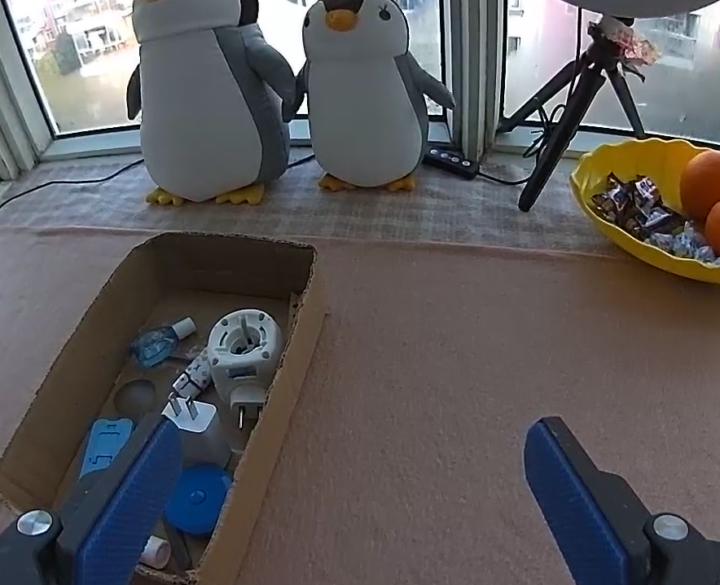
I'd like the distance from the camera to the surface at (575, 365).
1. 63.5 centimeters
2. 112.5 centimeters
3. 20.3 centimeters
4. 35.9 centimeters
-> 4
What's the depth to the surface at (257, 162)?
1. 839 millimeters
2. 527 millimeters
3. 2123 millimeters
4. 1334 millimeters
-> 2
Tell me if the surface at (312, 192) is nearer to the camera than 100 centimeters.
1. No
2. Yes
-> 2
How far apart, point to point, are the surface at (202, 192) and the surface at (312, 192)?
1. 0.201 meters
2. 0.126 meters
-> 2
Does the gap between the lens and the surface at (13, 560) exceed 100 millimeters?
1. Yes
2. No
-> 2
